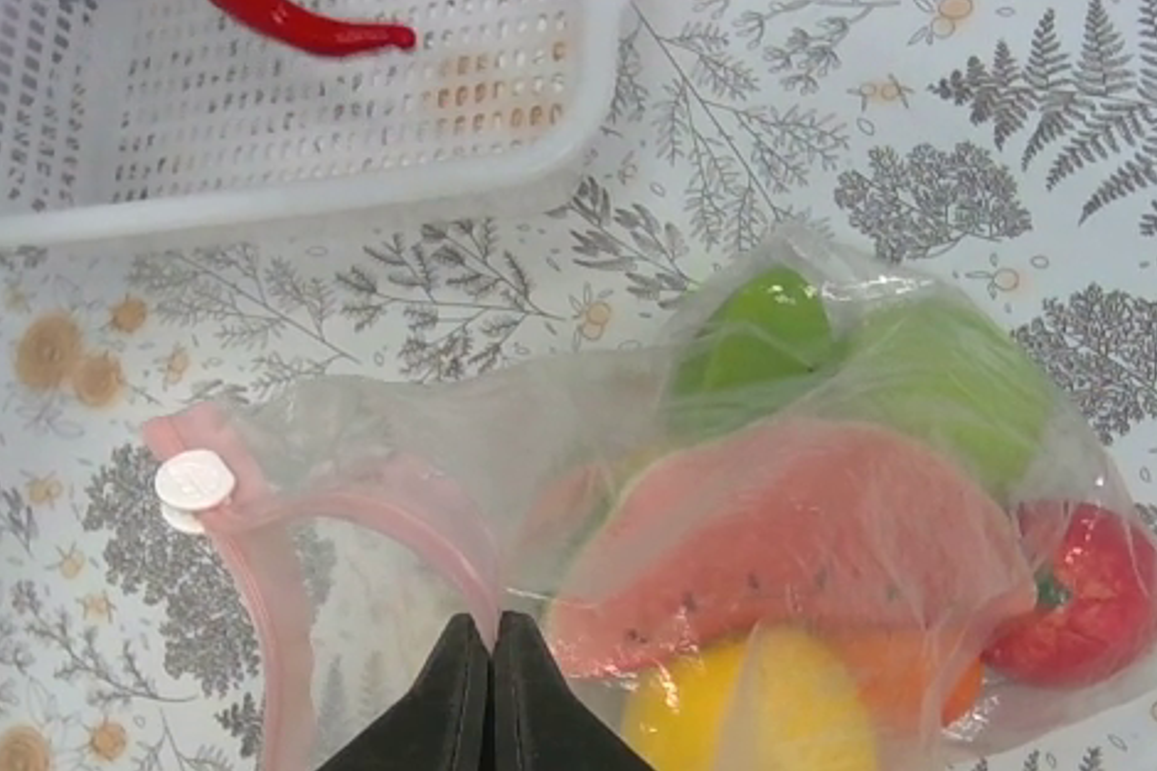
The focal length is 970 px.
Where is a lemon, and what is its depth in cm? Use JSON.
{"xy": [756, 720], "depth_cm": 27.6}
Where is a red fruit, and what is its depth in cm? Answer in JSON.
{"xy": [1101, 612], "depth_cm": 29.8}
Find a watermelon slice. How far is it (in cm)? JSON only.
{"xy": [816, 523], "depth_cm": 29.1}
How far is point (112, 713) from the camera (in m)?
0.48
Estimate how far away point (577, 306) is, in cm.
43.3
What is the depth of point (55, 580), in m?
0.50
